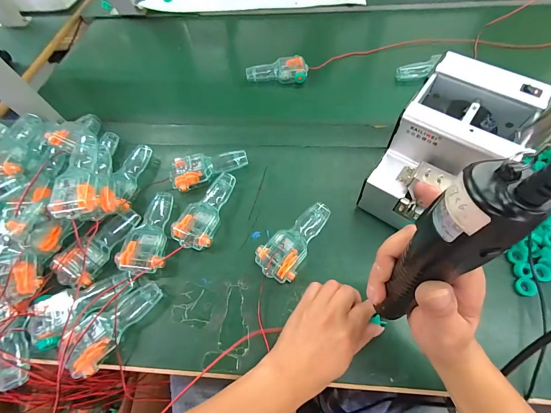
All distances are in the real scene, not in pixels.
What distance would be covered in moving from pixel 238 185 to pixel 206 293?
0.556ft

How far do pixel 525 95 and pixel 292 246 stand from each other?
32.0 centimetres

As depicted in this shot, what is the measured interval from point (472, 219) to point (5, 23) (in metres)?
1.116

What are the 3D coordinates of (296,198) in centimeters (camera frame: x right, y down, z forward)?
(3.4, -1.2, 43.5)

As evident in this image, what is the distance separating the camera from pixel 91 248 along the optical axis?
1.264 feet

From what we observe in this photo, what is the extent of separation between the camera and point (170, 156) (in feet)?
1.604

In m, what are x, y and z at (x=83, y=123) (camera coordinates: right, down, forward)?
(-0.335, -0.146, 0.499)

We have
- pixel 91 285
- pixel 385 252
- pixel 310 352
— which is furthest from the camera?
pixel 91 285

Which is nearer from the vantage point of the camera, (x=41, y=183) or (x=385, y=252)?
(x=385, y=252)

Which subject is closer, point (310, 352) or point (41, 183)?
point (310, 352)

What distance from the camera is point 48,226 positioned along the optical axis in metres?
0.379

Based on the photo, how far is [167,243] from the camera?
410 mm

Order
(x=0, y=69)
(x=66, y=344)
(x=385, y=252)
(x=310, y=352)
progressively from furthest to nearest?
(x=0, y=69), (x=66, y=344), (x=310, y=352), (x=385, y=252)

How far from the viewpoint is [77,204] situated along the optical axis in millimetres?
368

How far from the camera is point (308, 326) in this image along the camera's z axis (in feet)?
0.955

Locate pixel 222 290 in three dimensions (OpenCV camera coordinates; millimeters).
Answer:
(-71, 112, 373)

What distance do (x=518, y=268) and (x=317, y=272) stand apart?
0.260m

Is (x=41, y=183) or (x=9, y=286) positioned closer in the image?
(x=9, y=286)

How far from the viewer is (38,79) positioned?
0.656 m

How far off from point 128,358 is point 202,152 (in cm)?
31.5

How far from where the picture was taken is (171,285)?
0.386 metres

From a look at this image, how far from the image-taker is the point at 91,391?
0.478 meters

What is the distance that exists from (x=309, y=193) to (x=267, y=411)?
28.4cm
